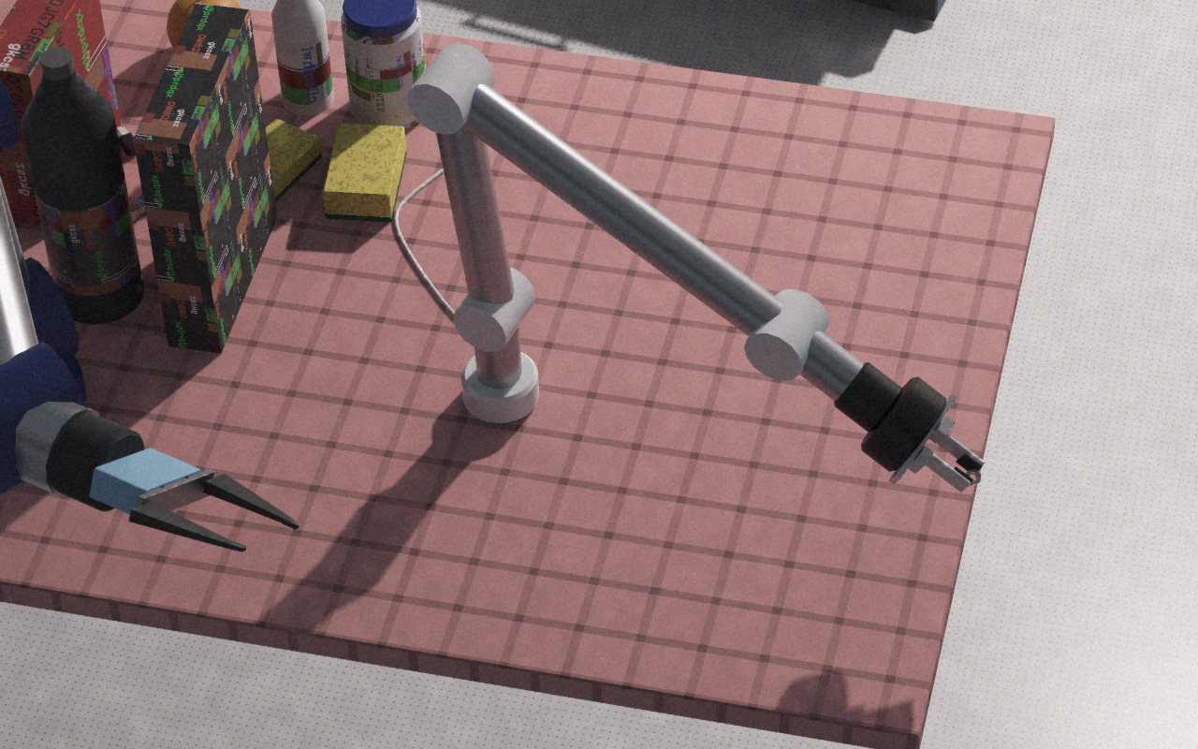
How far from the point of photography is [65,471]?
9.613ft

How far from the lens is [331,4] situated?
16.845 ft

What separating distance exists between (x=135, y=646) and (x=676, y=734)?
2.213 ft

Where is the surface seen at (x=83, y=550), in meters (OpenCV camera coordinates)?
(-0.480, 0.164, 3.287)

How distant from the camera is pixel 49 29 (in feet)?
11.431

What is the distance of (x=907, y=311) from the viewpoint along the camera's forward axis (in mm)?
3472

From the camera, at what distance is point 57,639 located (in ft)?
14.169

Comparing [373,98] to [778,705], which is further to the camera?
[373,98]

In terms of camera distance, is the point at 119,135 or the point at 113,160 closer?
the point at 113,160

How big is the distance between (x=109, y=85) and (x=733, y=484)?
2.669 feet

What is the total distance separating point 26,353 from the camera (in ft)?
9.818

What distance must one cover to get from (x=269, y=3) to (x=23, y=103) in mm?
1697

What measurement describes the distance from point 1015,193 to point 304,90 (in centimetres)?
74.2

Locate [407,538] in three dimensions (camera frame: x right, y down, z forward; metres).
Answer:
(-0.178, 0.153, 3.286)

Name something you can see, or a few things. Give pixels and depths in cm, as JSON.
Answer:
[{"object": "box", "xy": [207, 177], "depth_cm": 332.9}, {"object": "sponge", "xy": [364, 172], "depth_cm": 357.8}]

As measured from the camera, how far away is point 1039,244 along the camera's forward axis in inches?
186.80

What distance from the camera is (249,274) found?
351.8cm

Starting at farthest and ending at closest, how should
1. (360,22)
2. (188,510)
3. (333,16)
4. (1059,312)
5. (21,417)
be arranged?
(333,16) → (1059,312) → (360,22) → (188,510) → (21,417)
